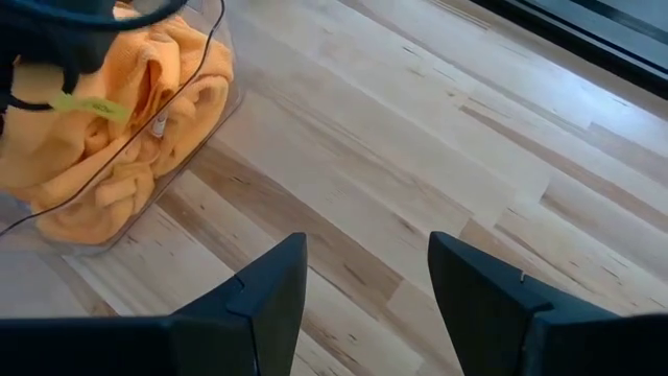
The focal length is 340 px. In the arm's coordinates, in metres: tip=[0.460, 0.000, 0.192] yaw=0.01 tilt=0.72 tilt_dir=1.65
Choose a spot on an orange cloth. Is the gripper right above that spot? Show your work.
Orange cloth: at (58, 145)
Going straight down, the gripper lands at: (368, 291)
Offset right in the image ≈ -0.218 m
Offset up in the image ≈ 0.092 m
Image right, in the arm's axes = (cos(yaw), sin(yaw)) = (cos(0.01), sin(0.01)) = (1.000, 0.010)
Image up, in the arm's axes = (-sin(yaw), cos(yaw)) = (-0.010, 1.000)
Move = offset right × image right + offset up × image up = -0.218 × (1.000, 0.010) + 0.092 × (-0.010, 1.000) = (-0.219, 0.090) m
Goal = tip + move = (0.460, 0.000) + (-0.219, 0.090) = (0.241, 0.090) m
Length of the move = √((-0.219)² + 0.090²) = 0.237 m
Lined up (within 0.02 m)? 0.237 ≥ 0.02, so no
